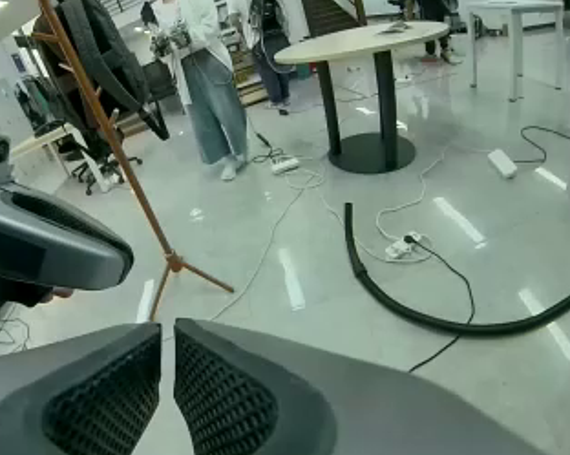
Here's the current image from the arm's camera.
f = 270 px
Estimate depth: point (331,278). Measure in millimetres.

1246 millimetres.

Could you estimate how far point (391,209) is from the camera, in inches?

59.4 inches.

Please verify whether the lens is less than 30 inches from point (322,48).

No.

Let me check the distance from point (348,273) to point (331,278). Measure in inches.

2.9 inches.

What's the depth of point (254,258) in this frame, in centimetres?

138.6 centimetres.

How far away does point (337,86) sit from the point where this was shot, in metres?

3.324 metres.

